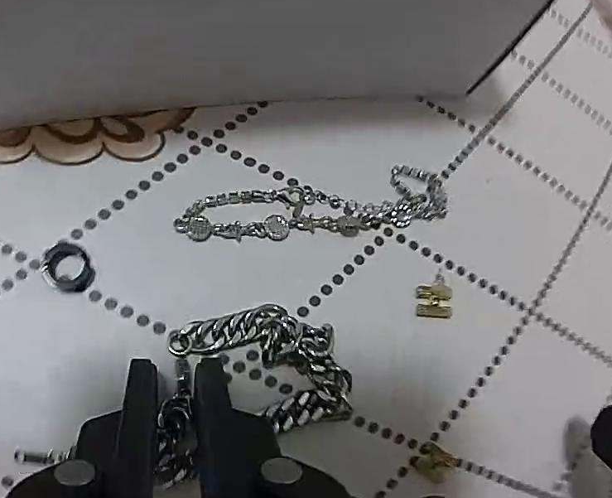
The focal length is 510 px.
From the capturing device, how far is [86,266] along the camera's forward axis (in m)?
0.128

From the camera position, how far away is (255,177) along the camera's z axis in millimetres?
151

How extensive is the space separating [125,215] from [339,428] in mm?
85

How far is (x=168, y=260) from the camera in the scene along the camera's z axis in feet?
0.446

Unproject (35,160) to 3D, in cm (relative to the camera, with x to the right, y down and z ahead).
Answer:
(-7.8, -2.6, 13.2)

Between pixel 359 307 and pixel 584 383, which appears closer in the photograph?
pixel 359 307

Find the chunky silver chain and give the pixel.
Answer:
(282, 355)

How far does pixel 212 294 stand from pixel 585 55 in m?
0.236

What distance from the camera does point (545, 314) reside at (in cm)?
17.1

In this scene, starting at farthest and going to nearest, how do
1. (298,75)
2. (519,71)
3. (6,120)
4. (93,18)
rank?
(519,71) → (298,75) → (6,120) → (93,18)

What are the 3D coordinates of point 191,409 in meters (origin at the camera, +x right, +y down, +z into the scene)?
(-0.026, 0.039, 0.117)

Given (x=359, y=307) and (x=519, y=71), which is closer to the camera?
(x=359, y=307)

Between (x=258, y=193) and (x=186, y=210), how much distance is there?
22mm

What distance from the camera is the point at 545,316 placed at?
6.74 inches

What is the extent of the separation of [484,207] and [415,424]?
79 mm

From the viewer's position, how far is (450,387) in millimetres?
151

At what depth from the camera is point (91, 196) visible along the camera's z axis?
0.134 meters

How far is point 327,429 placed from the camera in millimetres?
136
